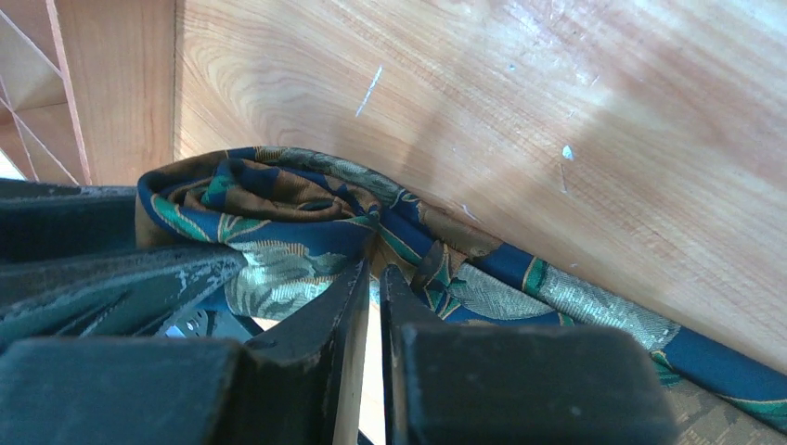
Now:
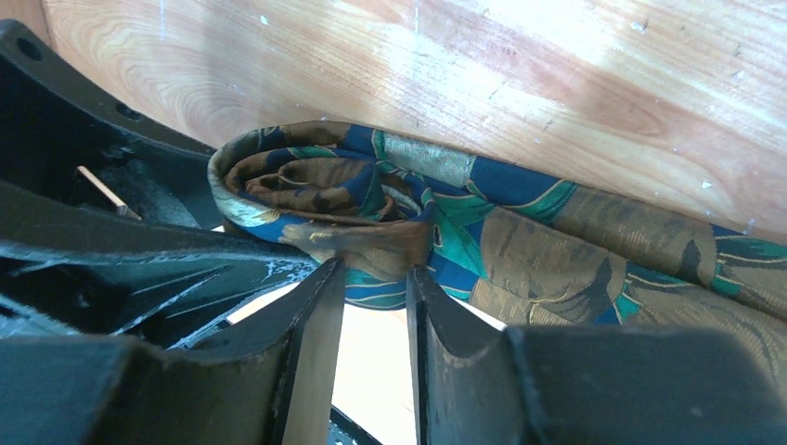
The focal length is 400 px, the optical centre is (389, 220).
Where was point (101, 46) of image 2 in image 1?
[250, 93]
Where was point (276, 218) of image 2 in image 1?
moved
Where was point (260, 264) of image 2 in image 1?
moved
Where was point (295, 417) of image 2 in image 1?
on the gripper
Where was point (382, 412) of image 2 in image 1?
out of view
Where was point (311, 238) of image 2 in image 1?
moved
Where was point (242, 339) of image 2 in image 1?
on the gripper
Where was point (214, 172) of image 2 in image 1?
moved
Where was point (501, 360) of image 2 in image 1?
on the gripper
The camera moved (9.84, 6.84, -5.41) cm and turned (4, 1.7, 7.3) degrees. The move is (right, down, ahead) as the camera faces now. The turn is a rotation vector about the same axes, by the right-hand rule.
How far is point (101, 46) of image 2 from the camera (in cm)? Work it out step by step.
Match in image 1: (250, 93)
Lens distortion: small
Corrected for the turn = (250, 93) rotated by (-4, -1.7, -7.3) degrees = (226, 141)
Parallax in x = 226 - 101 = 125 px
Pixels from centre = 226 - 389 = -163 px
Depth = (focal length * move right - pixels from centre * move ahead) / parallax = (400 * 9.84 - (-163) * (-5.41)) / 125 = (3936 - 881.83) / 125 = 3054.17 / 125 = 24.4 cm
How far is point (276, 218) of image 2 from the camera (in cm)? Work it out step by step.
Match in image 1: it moved, so can't triangulate
Depth ~ 13.9 cm
